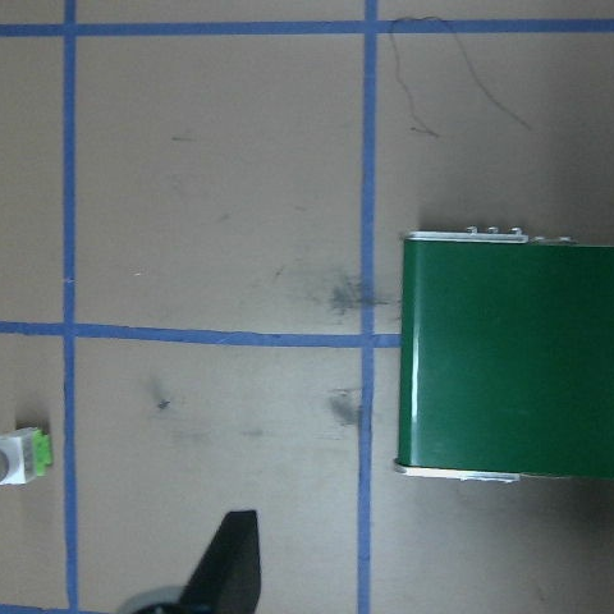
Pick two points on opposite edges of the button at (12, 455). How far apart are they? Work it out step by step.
Physical span ~ 3.9 cm
Edge pixels: (10, 433), (15, 485)
Span in the image = sqrt((15 - 10)**2 + (485 - 433)**2) = 52 px
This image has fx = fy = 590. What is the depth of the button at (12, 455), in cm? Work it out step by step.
Distance = focal length * physical span / span in the image = 590 * 3.9 / 52 = 44.2 cm
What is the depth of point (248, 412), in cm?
45.0
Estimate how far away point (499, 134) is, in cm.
42.4
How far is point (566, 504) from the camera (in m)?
0.43
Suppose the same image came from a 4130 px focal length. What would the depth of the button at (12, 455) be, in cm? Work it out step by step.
Distance = focal length * physical span / span in the image = 4130 * 3.9 / 52 = 309.8 cm
